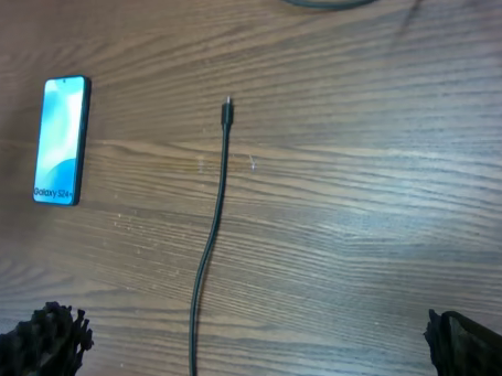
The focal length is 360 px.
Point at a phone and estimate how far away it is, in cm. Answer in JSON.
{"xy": [65, 98], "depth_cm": 43.4}
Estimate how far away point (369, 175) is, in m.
0.296
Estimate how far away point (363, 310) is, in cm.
29.0
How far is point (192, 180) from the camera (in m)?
0.364
